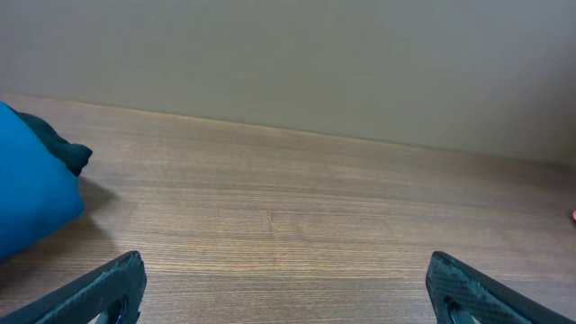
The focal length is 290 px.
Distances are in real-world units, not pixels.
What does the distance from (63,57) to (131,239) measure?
40.1cm

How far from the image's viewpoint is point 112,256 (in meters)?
0.283

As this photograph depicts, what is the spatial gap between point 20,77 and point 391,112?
72.0cm

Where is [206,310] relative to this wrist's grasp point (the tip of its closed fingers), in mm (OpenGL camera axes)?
(-72, -97, -161)

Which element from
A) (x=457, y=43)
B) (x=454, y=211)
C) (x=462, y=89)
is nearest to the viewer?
(x=454, y=211)

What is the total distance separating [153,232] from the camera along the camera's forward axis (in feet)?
1.044

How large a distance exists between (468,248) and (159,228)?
0.408 meters

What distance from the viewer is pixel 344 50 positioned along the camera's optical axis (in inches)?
22.00

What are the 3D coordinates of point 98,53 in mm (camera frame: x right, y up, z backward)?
(-333, 191, -505)

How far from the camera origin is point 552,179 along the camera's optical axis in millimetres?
709

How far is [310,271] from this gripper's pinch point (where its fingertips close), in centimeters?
23.9

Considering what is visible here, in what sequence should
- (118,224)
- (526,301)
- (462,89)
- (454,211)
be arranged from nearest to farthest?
(526,301) → (118,224) → (454,211) → (462,89)

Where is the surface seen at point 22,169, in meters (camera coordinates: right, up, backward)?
(-0.210, -0.005, -0.228)

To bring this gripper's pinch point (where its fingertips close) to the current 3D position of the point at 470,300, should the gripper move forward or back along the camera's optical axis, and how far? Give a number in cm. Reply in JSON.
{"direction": "back", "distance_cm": 2.1}

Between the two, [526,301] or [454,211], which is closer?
[526,301]

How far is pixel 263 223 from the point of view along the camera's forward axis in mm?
367

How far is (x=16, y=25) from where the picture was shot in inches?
18.47

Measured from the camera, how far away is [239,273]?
0.296 meters

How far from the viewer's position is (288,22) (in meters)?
0.518

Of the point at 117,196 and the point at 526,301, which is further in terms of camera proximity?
the point at 117,196

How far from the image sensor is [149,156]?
0.443 meters

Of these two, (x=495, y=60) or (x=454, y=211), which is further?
(x=495, y=60)

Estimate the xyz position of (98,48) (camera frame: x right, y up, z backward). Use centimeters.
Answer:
(-33.0, 19.9, -50.1)

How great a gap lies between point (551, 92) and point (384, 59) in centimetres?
43.4

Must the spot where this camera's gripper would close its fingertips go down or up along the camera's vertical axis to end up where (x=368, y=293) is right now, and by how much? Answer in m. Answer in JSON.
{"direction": "down", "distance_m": 0.105}

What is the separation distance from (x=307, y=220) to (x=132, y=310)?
1.026 feet

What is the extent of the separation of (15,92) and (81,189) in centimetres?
33.8
